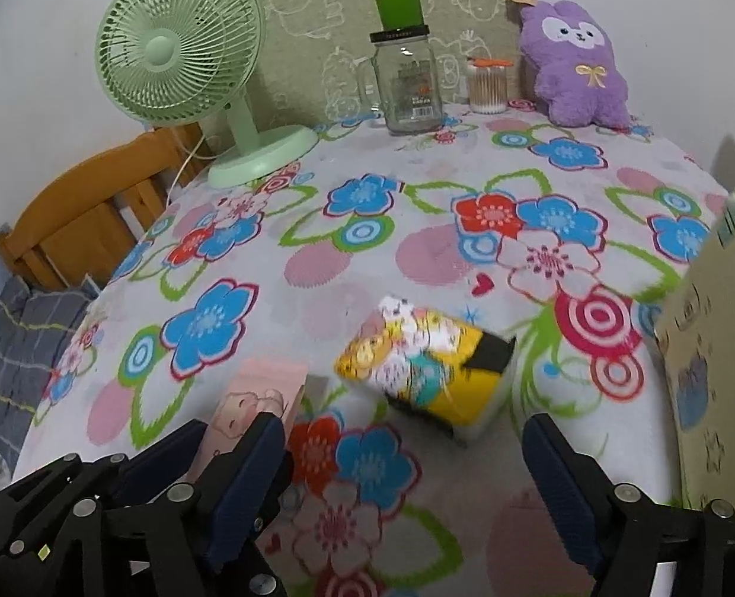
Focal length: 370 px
Q: Is the spot at pixel x=558, y=310 farther from the camera than the spot at pixel x=421, y=70, or is it the other way around?
A: the spot at pixel x=421, y=70
Q: What's the depth to the spot at pixel x=711, y=254?
A: 8.9 centimetres
Q: Tell me the distance between the camera and the spot at pixel x=624, y=398.
A: 13.7 centimetres
Q: Need depth of the spot at pixel x=393, y=411 from the camera.
A: 16.8 centimetres
Q: Give the depth of the spot at pixel x=409, y=37 relative to the camera.
A: 34.4 centimetres
Q: Could you estimate how far the spot at pixel x=533, y=227 is from the camera?
A: 24.1 centimetres
